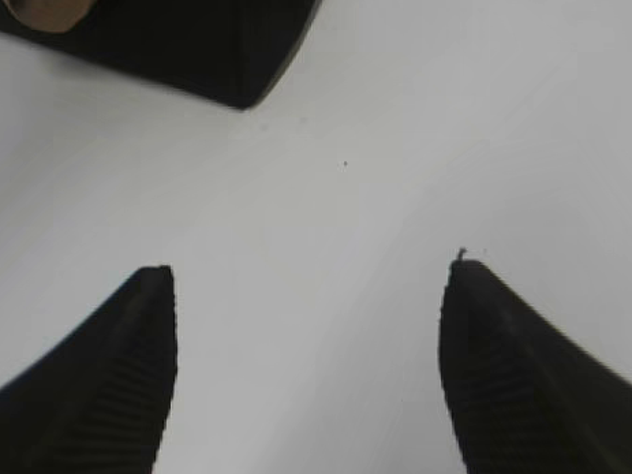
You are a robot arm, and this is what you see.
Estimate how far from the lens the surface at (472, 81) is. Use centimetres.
The surface at (472, 81) sits about 43.0 cm away.
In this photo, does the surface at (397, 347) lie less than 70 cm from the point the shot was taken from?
yes
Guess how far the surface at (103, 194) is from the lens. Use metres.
Estimated at 0.394 m.
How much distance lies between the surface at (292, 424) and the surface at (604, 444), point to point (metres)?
Around 0.287 m, point to point.
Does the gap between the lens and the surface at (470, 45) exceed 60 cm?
no
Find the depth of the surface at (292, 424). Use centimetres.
34.5 cm or so.
